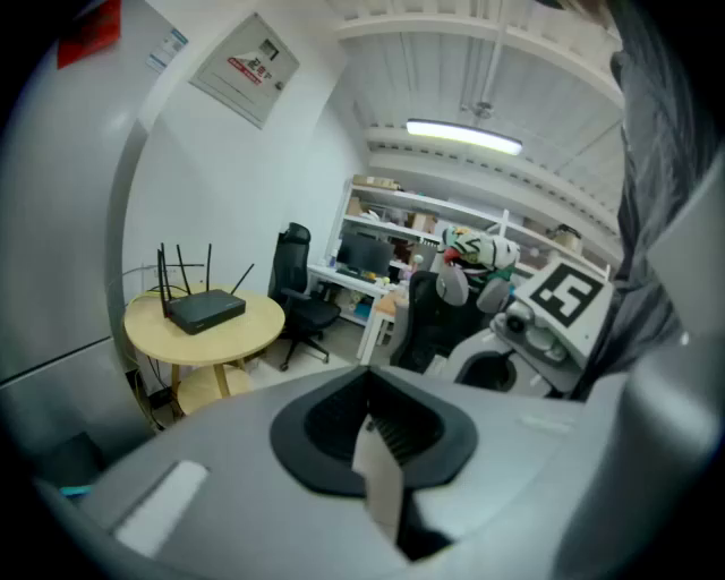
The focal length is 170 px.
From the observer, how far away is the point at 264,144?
74.7 cm

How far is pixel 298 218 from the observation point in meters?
1.484

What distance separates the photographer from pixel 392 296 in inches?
55.74

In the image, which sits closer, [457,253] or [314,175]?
[457,253]

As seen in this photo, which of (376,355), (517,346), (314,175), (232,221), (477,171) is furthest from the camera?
(477,171)

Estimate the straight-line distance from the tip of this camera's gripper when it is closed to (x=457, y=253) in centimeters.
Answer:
60.3

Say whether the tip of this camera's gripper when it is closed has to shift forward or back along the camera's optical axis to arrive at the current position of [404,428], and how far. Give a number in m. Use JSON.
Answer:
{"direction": "back", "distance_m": 0.038}

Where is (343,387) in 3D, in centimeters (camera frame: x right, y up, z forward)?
(-1.0, -5.1, 8.0)

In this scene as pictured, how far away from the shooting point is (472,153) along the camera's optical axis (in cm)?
175.0

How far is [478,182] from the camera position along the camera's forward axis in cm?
207.0

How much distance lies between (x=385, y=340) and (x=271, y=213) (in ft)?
6.065

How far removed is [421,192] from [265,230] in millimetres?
2831

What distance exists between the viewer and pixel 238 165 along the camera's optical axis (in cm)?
67.3

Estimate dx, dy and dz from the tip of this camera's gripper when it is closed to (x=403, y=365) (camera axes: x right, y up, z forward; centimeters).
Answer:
(22.1, -38.6, 80.5)

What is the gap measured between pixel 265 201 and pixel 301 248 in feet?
2.167

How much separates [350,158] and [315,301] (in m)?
1.902

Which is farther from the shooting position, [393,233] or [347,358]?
[393,233]

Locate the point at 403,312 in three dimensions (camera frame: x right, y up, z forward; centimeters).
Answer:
(22.3, -13.1, 93.1)

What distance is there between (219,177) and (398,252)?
2.233m

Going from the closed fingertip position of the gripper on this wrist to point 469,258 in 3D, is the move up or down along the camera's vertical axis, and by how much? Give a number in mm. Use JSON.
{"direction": "up", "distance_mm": 162}

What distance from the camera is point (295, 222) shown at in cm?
148.0

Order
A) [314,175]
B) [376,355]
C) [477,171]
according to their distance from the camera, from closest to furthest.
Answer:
[314,175] → [376,355] → [477,171]

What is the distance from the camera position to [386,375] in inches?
3.62

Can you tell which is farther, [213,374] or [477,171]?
[477,171]

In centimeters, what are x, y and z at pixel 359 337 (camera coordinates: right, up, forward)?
(-5.2, -61.6, 211.7)

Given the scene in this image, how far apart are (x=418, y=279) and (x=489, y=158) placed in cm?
245.1

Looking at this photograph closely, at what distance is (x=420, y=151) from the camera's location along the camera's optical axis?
227.1cm
